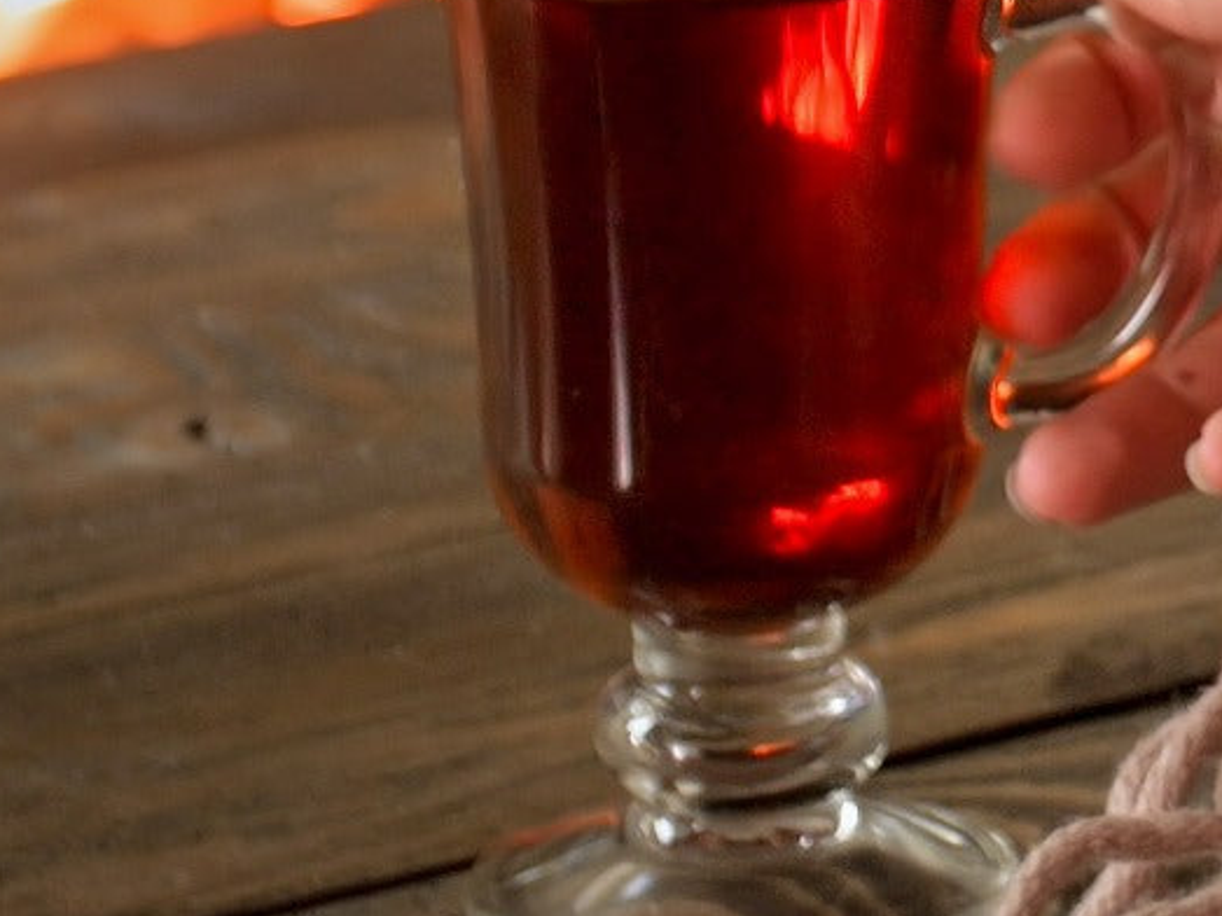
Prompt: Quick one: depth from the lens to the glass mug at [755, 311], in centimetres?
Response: Approximately 66.1 centimetres.

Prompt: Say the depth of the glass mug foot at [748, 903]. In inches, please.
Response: Approximately 26.5 inches.

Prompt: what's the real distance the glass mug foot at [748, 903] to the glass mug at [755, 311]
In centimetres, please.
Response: They're about 7.3 centimetres apart.

